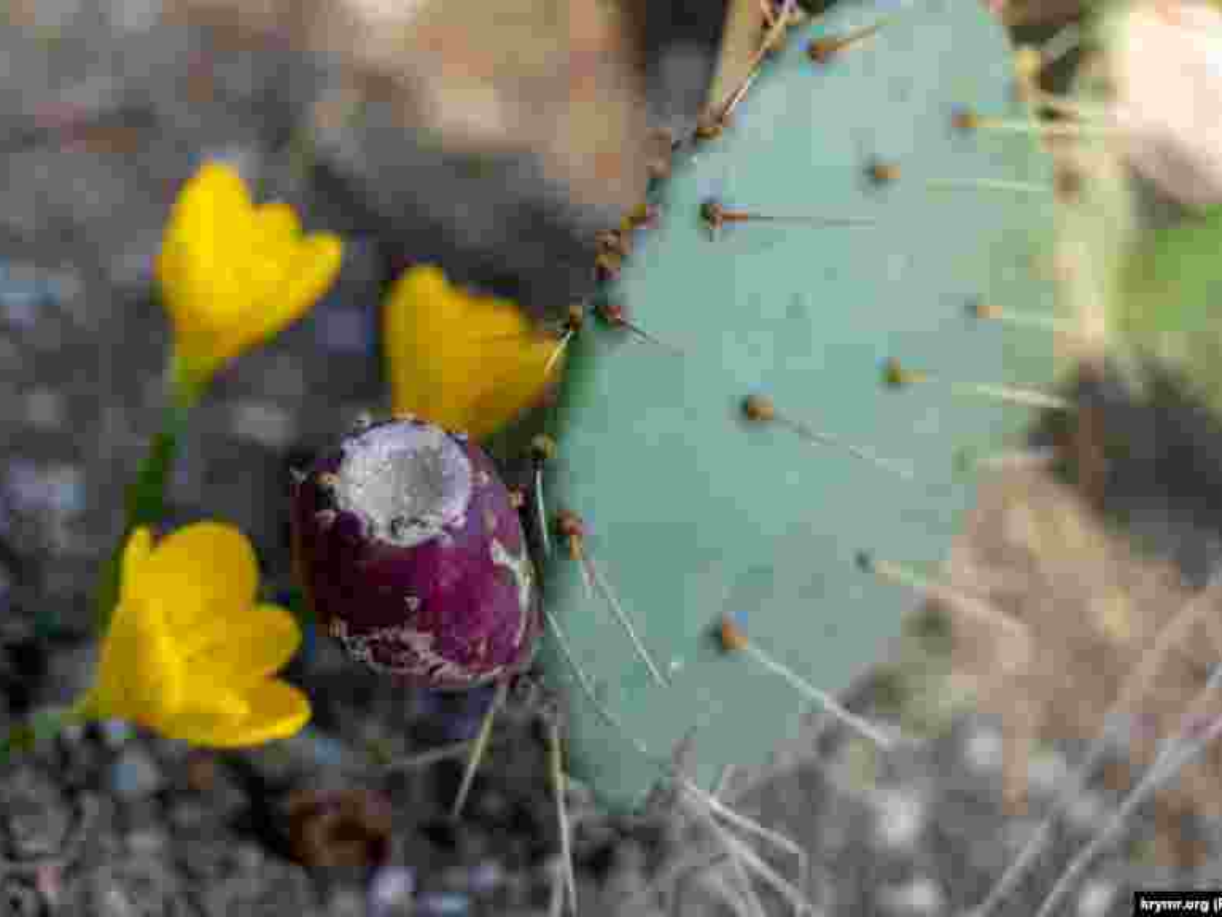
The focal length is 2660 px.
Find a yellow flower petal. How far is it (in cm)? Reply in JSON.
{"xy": [236, 269], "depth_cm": 39.2}
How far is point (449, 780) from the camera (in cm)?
43.3
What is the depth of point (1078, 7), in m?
0.488
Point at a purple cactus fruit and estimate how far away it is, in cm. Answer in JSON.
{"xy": [416, 554], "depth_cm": 33.8}
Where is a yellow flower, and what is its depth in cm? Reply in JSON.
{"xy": [198, 645], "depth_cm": 36.7}
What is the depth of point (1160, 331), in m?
0.506
